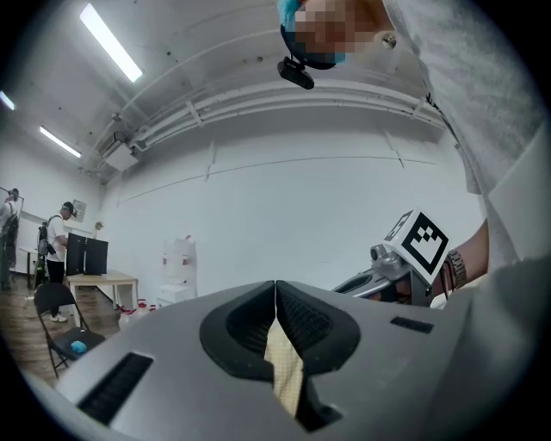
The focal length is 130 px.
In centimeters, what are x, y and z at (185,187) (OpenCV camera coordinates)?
(-120.2, -41.8, 153.4)

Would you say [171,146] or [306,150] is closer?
[306,150]

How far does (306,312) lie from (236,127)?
2291 mm

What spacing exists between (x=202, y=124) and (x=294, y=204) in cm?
156.1

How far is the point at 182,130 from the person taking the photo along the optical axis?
1.39 metres

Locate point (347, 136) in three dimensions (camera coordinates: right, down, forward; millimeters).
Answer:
(947, -1062, 1394)

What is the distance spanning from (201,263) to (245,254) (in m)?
0.52

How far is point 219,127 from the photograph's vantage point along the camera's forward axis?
179.2 centimetres

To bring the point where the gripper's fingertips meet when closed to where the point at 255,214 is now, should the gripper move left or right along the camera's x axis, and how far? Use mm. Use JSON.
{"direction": "left", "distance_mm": 198}

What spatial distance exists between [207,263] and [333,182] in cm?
155.9

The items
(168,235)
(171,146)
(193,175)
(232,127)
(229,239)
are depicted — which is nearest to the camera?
(229,239)

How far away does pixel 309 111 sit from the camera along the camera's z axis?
1609 millimetres

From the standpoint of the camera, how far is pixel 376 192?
1152 mm

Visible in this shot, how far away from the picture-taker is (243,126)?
1699 millimetres

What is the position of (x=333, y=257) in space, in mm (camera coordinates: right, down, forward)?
(523, 353, 1064)

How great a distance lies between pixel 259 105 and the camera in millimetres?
1226

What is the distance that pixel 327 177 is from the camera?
127.2 cm

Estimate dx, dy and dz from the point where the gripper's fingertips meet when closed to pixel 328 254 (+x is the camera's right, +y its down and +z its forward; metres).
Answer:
(0.470, 0.269, 0.968)

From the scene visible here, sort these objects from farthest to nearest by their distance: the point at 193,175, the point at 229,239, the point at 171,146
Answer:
the point at 171,146
the point at 193,175
the point at 229,239

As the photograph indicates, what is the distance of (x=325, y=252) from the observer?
1.09 metres

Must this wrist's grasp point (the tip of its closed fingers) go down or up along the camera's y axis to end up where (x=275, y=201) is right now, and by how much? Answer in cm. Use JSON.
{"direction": "up", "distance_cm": 22.4}

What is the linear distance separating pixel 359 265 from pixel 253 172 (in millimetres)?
1435

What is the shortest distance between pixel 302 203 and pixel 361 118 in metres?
1.75

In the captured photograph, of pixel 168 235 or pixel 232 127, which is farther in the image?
pixel 232 127

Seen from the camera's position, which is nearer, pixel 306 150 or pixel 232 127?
pixel 306 150

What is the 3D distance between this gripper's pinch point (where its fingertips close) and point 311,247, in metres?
1.08

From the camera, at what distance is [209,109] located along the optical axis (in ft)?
4.14
